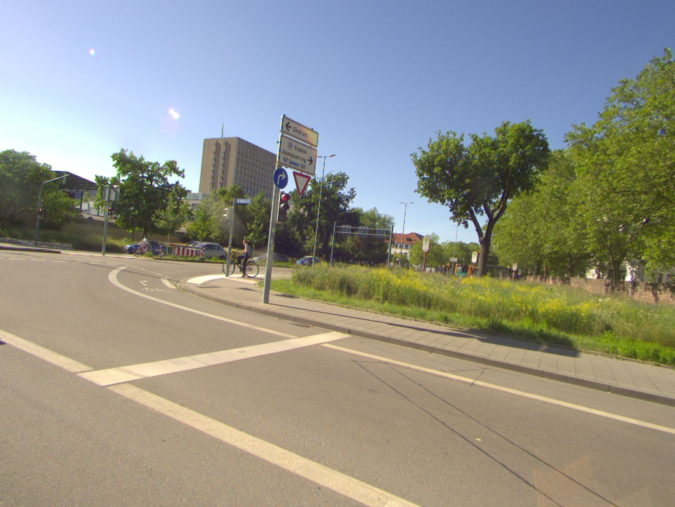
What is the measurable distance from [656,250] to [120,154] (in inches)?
2086

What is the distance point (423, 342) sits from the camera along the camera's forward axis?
9117mm

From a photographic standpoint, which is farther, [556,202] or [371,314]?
[556,202]

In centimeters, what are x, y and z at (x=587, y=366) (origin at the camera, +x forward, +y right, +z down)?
(864, 501, 218)

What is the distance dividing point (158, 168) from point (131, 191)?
726 cm

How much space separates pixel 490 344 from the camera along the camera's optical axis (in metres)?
9.70

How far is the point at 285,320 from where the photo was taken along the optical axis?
34.4 ft

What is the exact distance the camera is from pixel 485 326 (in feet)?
37.3

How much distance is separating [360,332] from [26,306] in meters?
6.83

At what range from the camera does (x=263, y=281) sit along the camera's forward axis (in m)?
18.7

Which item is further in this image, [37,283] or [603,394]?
[37,283]

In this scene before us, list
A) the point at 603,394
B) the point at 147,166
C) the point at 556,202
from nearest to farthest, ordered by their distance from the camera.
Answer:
the point at 603,394, the point at 556,202, the point at 147,166

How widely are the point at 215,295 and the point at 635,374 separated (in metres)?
10.5

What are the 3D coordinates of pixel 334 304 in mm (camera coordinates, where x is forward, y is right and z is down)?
(13218, -115, 1560)

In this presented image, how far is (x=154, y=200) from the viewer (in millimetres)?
49338

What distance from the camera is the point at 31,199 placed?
3680 cm

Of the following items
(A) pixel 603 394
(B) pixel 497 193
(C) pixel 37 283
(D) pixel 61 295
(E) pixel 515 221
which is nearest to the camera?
(A) pixel 603 394

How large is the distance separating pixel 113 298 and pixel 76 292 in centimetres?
97

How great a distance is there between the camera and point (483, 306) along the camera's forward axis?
42.3ft

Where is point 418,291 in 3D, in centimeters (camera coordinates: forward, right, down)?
(1381, 265, 121)

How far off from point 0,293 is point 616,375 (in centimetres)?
1269

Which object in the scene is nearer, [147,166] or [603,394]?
[603,394]

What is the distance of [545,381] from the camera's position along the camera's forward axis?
7.47m
